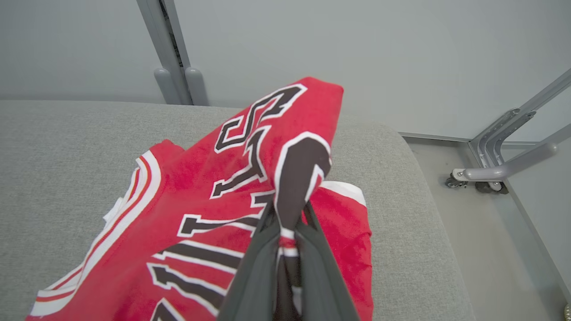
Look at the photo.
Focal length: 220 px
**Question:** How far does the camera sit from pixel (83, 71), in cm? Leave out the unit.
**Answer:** 49.6

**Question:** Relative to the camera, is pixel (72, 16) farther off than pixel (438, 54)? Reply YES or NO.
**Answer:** NO.

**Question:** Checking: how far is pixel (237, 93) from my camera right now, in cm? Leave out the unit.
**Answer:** 58.4

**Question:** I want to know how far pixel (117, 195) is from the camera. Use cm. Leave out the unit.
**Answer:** 23.2

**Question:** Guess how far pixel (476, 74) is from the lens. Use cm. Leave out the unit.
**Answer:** 53.0

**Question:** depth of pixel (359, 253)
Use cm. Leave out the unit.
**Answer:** 20.9

